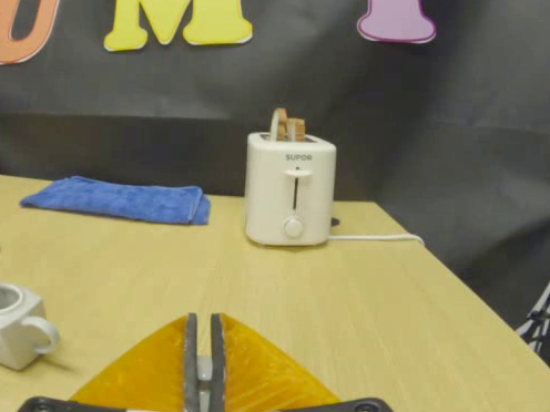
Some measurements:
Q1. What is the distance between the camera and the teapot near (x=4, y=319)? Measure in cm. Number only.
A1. 17.6

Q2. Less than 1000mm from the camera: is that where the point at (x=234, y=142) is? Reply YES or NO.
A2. YES

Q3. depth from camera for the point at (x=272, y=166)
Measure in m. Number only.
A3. 0.478

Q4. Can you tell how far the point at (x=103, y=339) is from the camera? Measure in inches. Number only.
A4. 10.3

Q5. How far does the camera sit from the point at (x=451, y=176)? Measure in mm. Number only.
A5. 660

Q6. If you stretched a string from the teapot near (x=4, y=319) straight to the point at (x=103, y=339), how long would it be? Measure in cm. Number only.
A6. 10.0

